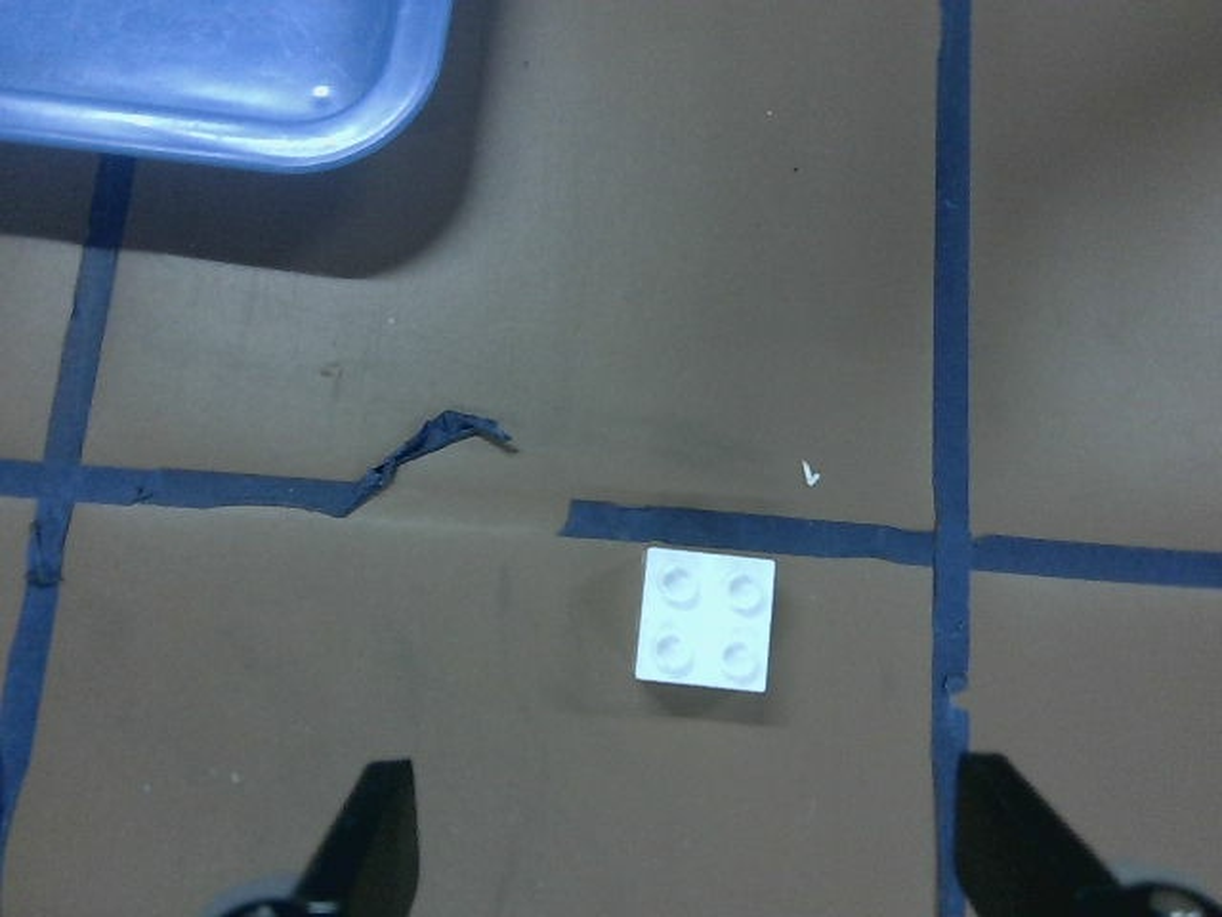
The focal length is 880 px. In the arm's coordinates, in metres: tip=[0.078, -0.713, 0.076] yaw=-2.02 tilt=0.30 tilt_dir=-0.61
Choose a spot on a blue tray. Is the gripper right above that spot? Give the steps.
Blue tray: pixel (256, 85)
Where the gripper would land: (650, 741)
Error right in the picture ≈ -0.111 m
Error up in the picture ≈ 0.183 m
Picture right, in the arm's axes = (cos(yaw), sin(yaw)) = (cos(-2.02), sin(-2.02)) = (-0.434, -0.901)
Picture up, in the arm's axes = (-sin(yaw), cos(yaw)) = (0.901, -0.434)
Move = error right × picture right + error up × picture up = -0.111 × (-0.434, -0.901) + 0.183 × (0.901, -0.434) = (0.213, 0.021) m
Goal = tip + move = (0.078, -0.713) + (0.213, 0.021) = (0.291, -0.692) m
Length of the move = √(0.213² + 0.021²) = 0.214 m
Lined up (within 0.02 m)? 0.214 ≥ 0.02, so no
